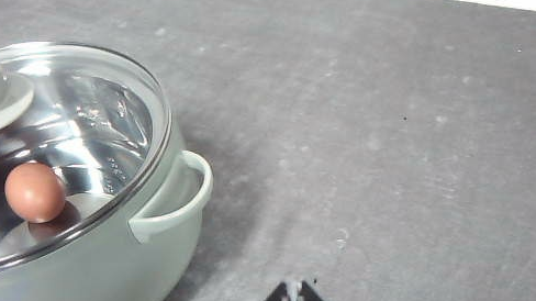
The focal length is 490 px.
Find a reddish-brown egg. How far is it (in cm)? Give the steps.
Pixel: (35, 190)
Opposite edges: (15, 168), (54, 218)
Span in pixels = sqrt((54 - 15)^2 + (218 - 168)^2) = 63 px
Physical span ≈ 4.8 cm
Depth = focal length * physical span / span in pixels = 490 * 4.8 / 63 = 37.3 cm
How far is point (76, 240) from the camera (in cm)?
29.5
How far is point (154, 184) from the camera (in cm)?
33.0
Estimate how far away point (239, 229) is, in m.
0.464
